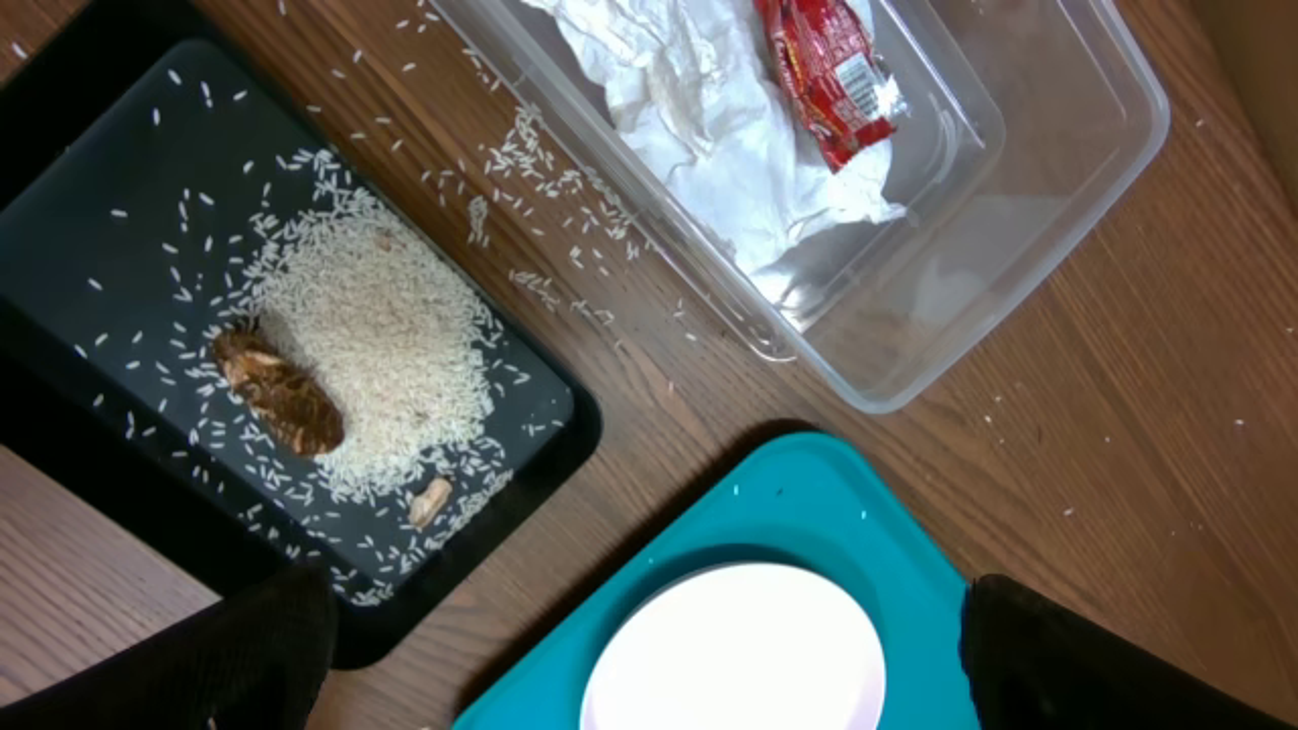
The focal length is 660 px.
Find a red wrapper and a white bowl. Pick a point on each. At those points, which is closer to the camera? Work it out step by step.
Red wrapper: pixel (836, 80), depth ≈ 31.4 cm
White bowl: pixel (745, 651), depth ≈ 39.3 cm
Comparison: 31.4 < 39.3
Closer to the camera: red wrapper
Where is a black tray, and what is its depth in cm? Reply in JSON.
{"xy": [102, 163], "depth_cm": 28.1}
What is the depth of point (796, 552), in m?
0.390
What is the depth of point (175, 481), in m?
0.313
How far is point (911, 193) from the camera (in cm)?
35.8
